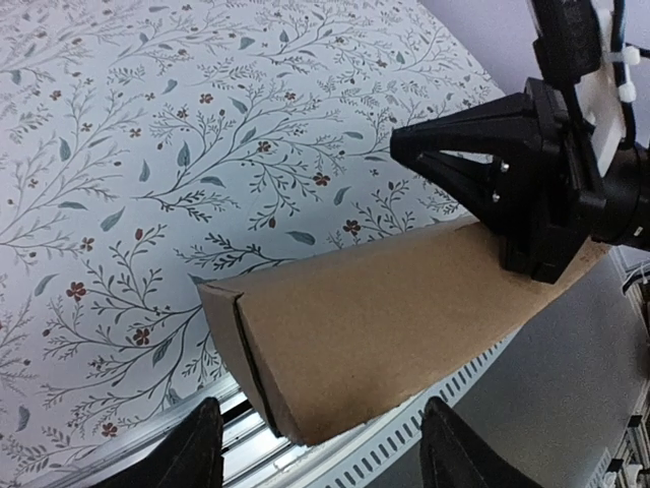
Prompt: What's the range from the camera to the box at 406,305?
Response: around 13.3 cm

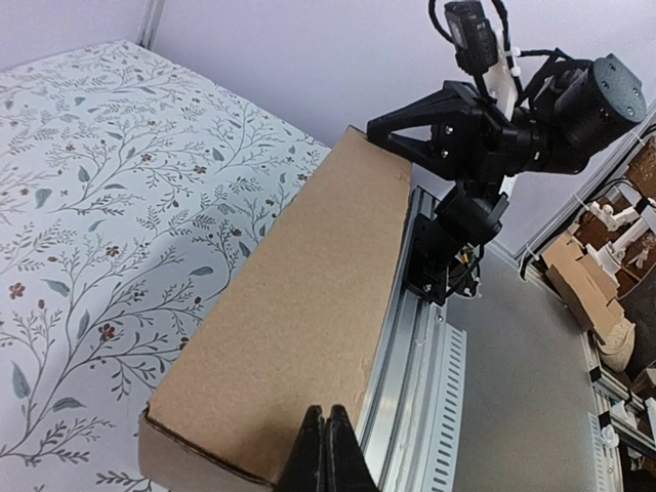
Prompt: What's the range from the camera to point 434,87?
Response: around 58.6 cm

